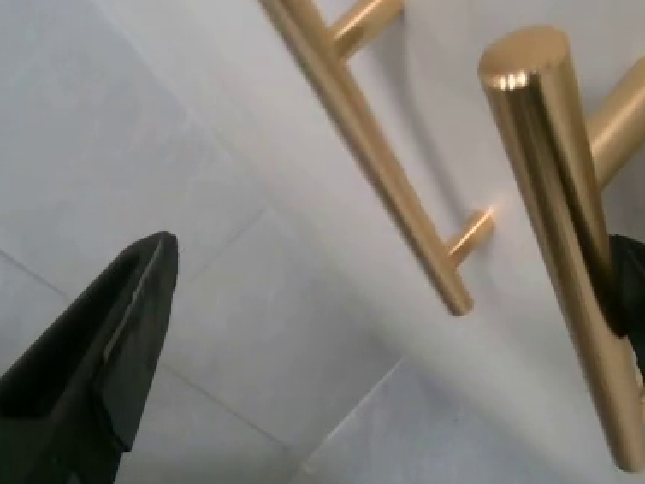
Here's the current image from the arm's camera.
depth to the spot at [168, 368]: 27.5 inches.
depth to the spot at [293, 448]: 33.7 inches.
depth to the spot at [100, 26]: 20.8 inches.
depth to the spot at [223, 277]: 27.0 inches.
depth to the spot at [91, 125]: 21.9 inches.
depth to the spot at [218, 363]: 28.7 inches.
